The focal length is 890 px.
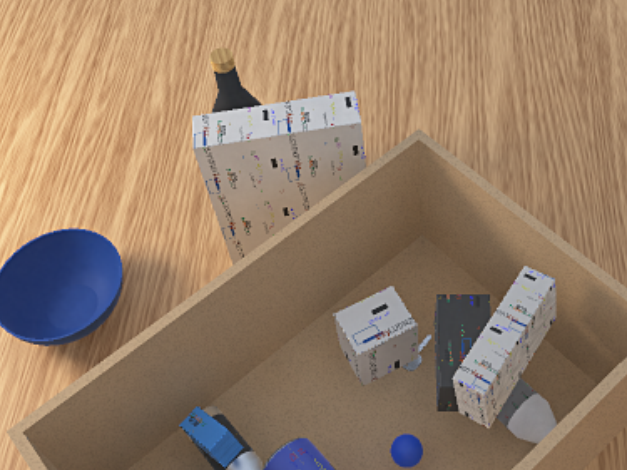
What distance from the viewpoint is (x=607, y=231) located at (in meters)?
1.278

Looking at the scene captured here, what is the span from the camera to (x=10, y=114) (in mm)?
1560

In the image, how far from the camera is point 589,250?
126.5 centimetres

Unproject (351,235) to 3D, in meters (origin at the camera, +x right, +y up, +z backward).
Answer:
(0.051, 0.000, -1.172)

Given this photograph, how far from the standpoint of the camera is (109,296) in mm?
1304

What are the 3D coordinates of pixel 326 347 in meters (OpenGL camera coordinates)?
(0.019, -0.152, -1.225)

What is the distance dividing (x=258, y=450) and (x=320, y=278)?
0.232 meters

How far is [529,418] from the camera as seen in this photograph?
107.6 cm

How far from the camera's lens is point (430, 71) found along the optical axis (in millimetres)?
1505

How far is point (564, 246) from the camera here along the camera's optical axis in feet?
3.333

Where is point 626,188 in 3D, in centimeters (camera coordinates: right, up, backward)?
(47.4, 7.0, -131.8)

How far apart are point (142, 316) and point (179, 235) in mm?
144

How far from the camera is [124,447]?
1.124 m

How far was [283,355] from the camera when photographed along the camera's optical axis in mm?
1226

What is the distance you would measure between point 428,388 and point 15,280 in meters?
0.608
